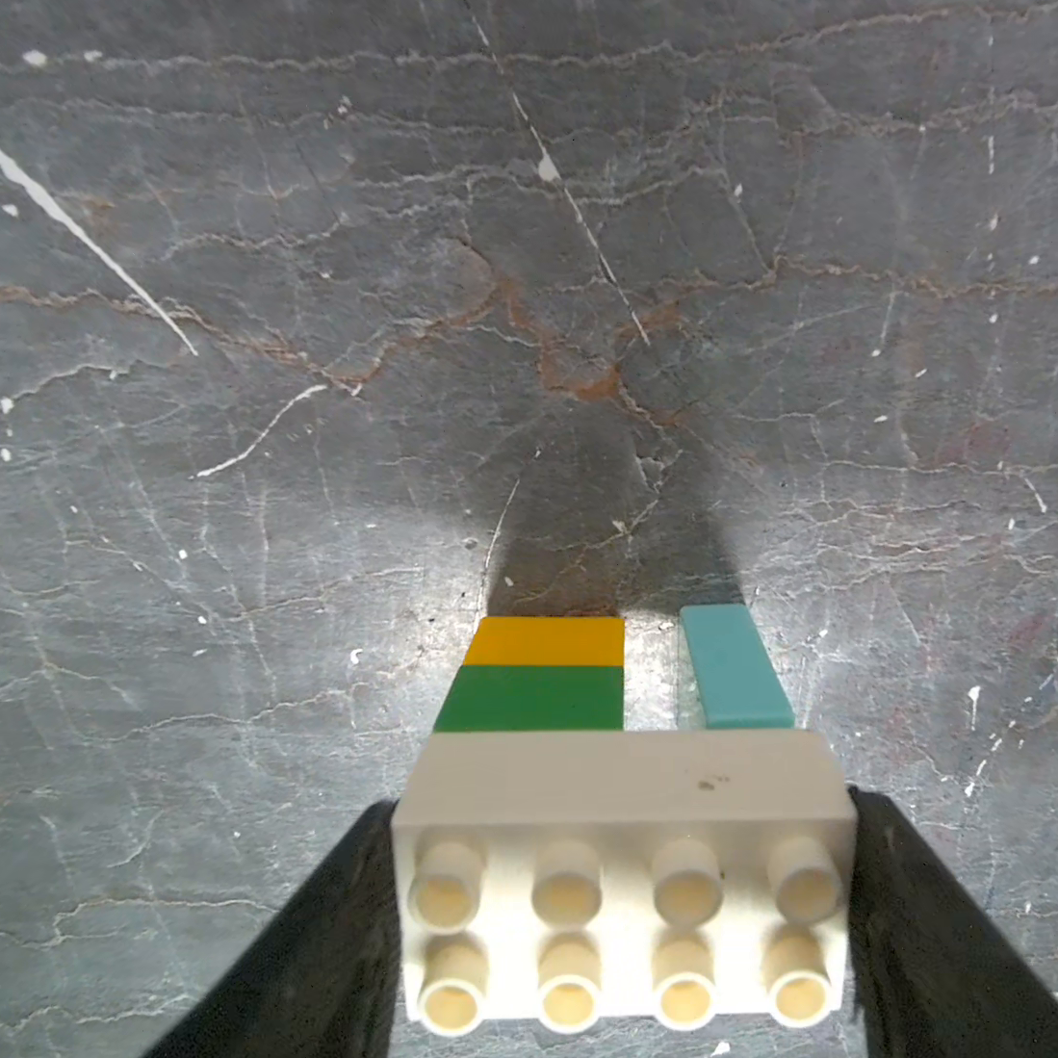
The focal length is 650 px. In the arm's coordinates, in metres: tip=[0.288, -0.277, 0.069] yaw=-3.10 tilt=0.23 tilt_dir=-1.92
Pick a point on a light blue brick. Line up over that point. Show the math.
Light blue brick: pixel (740, 693)
Where the gripper would land: (627, 844)
Error right in the image ≈ 0.022 m
Error up in the image ≈ 0.007 m
Image right, in the arm's axes = (cos(yaw), sin(yaw)) = (cos(-3.10), sin(-3.10)) = (-0.999, -0.042)
Image up, in the arm's axes = (-sin(yaw), cos(yaw)) = (0.042, -0.999)
Move = error right * image right + error up * image up = 0.022 * (-0.999, -0.042) + 0.007 * (0.042, -0.999) = (-0.022, -0.008) m
Goal = tip + move = (0.288, -0.277) + (-0.022, -0.008) = (0.266, -0.285) m
Distance to move = sqrt((-0.022)^2 + (-0.008)^2) = 0.023 m
Lined up already (within 0.02 m)? 0.023 >= 0.02, so no
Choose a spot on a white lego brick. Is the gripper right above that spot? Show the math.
White lego brick: pixel (586, 818)
Where the gripper would land: (627, 844)
Error right in the image ≈ -0.006 m
Error up in the image ≈ 0.011 m
Image right, in the arm's axes = (cos(yaw), sin(yaw)) = (cos(-3.10), sin(-3.10)) = (-0.999, -0.042)
Image up, in the arm's axes = (-sin(yaw), cos(yaw)) = (0.042, -0.999)
Move = error right * image right + error up * image up = -0.006 * (-0.999, -0.042) + 0.011 * (0.042, -0.999) = (0.006, -0.011) m
Goal = tip + move = (0.288, -0.277) + (0.006, -0.011) = (0.294, -0.288) m
Distance to move = sqrt(0.006^2 + (-0.011)^2) = 0.013 m
Lined up (within 0.02 m)? 0.013 < 0.02, so yes
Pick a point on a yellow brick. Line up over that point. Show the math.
Yellow brick: pixel (580, 641)
Where the gripper would land: (627, 844)
Error right in the image ≈ -0.006 m
Error up in the image ≈ 0.008 m
Image right, in the arm's axes = (cos(yaw), sin(yaw)) = (cos(-3.10), sin(-3.10)) = (-0.999, -0.042)
Image up, in the arm's axes = (-sin(yaw), cos(yaw)) = (0.042, -0.999)
Move = error right * image right + error up * image up = -0.006 * (-0.999, -0.042) + 0.008 * (0.042, -0.999) = (0.006, -0.008) m
Goal = tip + move = (0.288, -0.277) + (0.006, -0.008) = (0.294, -0.285) m
Distance to move = sqrt(0.006^2 + (-0.008)^2) = 0.010 m
Lined up already (within 0.02 m)? 0.010 < 0.02, so yes
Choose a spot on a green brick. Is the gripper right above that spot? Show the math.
Green brick: pixel (503, 698)
Where the gripper would land: (627, 844)
Error right in the image ≈ -0.020 m
Error up in the image ≈ 0.008 m
Image right, in the arm's axes = (cos(yaw), sin(yaw)) = (cos(-3.10), sin(-3.10)) = (-0.999, -0.042)
Image up, in the arm's axes = (-sin(yaw), cos(yaw)) = (0.042, -0.999)
Move = error right * image right + error up * image up = -0.020 * (-0.999, -0.042) + 0.008 * (0.042, -0.999) = (0.020, -0.007) m
Goal = tip + move = (0.288, -0.277) + (0.020, -0.007) = (0.308, -0.284) m
Distance to move = sqrt(0.020^2 + (-0.007)^2) = 0.021 m
Lined up (within 0.02 m)? 0.021 >= 0.02, so no
